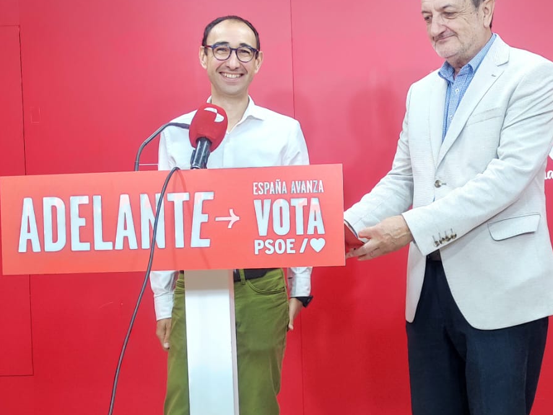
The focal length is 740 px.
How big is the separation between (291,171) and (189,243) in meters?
0.19

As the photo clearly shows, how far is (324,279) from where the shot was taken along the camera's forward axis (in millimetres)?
2981

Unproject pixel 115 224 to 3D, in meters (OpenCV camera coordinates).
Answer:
(-0.25, 0.03, 1.19)

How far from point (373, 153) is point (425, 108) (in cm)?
104

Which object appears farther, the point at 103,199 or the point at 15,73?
the point at 15,73

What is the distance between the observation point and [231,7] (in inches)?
119

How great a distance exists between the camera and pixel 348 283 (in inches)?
116

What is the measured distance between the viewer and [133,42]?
122 inches

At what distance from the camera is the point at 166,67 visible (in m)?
3.07

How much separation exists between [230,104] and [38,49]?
1163mm

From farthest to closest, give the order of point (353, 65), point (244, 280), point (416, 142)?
point (353, 65) → point (244, 280) → point (416, 142)

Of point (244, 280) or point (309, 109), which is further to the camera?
point (309, 109)

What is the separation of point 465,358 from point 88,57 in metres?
2.08

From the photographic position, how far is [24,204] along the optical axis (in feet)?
4.04

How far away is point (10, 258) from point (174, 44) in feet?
6.43

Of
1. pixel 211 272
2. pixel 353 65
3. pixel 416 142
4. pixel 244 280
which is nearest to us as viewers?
pixel 211 272

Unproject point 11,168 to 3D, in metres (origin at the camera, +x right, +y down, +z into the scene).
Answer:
(-1.08, -0.16, 3.21)

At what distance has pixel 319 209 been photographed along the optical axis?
44.5 inches

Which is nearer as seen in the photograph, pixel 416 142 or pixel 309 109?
pixel 416 142

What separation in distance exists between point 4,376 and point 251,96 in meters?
1.56

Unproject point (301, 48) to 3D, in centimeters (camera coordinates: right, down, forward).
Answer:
(10, -63, 295)

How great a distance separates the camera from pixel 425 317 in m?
1.82

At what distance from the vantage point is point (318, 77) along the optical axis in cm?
294
